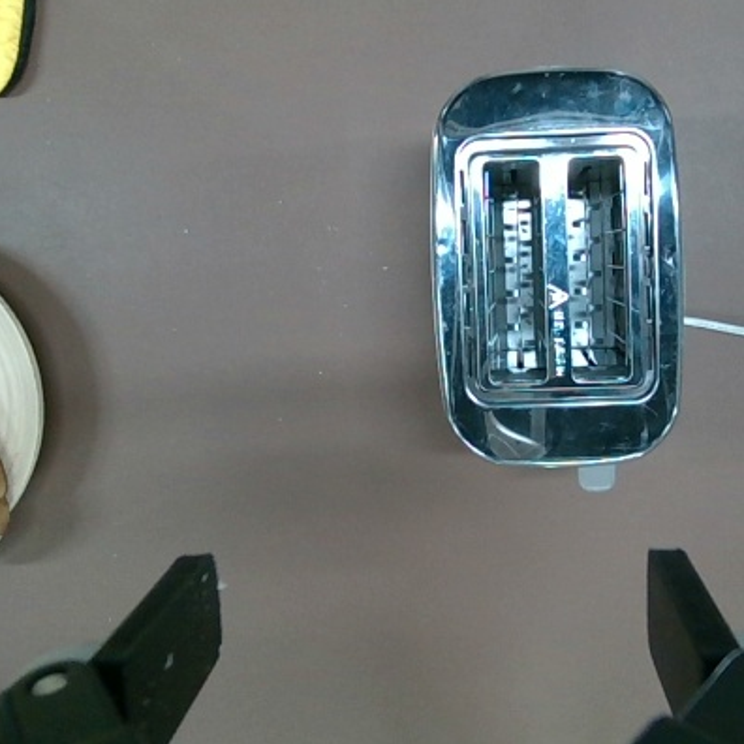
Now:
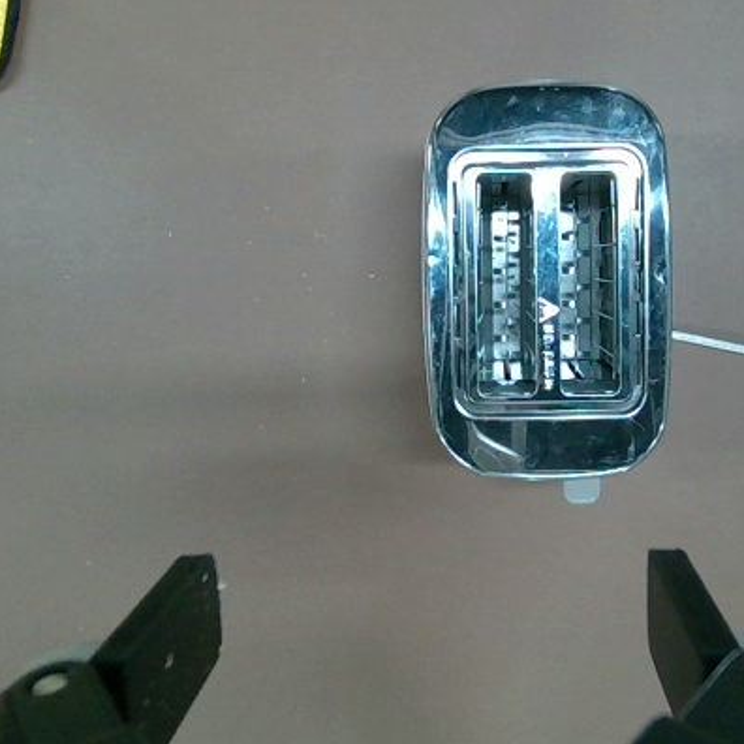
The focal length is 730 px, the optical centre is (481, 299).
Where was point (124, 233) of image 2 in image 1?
[142, 231]
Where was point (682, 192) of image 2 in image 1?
[695, 176]
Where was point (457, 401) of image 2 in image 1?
[468, 389]
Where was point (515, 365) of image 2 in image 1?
[529, 354]
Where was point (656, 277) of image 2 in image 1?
[666, 261]
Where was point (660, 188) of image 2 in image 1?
[669, 172]
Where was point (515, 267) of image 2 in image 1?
[527, 256]
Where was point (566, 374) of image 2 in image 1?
[579, 362]
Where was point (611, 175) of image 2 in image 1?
[619, 160]
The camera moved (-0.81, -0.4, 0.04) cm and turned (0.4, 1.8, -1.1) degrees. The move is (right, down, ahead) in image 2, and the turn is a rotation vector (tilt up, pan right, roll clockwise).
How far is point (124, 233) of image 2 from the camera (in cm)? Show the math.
In image 1: (142, 231)
Lens distortion: small
Corrected for the turn = (142, 231) rotated by (-0.4, -1.8, 1.1) degrees = (115, 228)
Shift in x = 115 − 124 = -9 px, too small to triangulate
Estimated depth ≈ 63.9 cm
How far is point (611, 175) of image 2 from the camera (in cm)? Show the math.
In image 1: (619, 160)
Lens distortion: small
Corrected for the turn = (619, 160) rotated by (-0.4, -1.8, 1.1) degrees = (598, 168)
Shift in x = 598 − 611 = -13 px
Pixels from centre = 598 − 481 = 117 px
Depth = (focal length × move right − pixels from centre × move ahead) / shift = (730 × (-0.81) − 117 × 0.04) / (-13) = (-591.3 − 4.68) / (-13) = -595.98 / (-13) = 45.8 cm
